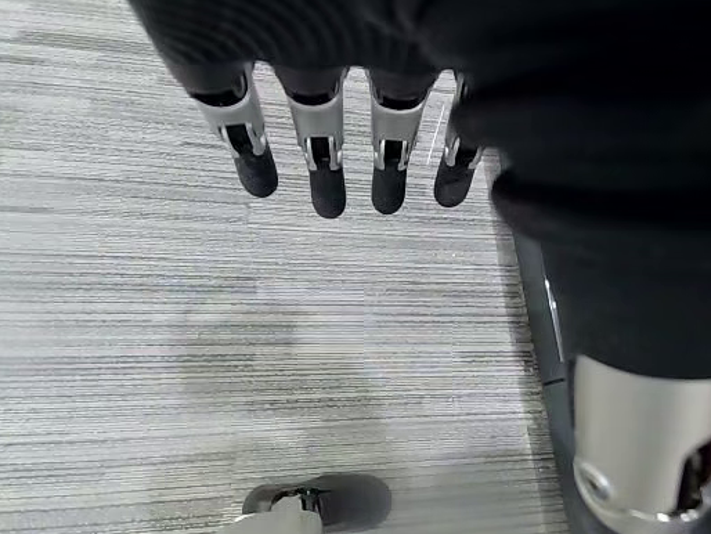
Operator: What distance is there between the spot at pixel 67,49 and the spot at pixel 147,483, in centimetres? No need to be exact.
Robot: 61 centimetres
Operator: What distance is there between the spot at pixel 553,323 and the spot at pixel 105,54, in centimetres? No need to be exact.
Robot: 76 centimetres
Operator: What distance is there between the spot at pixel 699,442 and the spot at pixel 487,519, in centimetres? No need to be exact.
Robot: 58 centimetres
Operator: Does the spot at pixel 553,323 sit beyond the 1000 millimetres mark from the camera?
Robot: no
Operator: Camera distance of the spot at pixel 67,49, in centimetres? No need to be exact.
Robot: 66 centimetres
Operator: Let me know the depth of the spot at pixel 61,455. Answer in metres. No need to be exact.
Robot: 0.50 metres
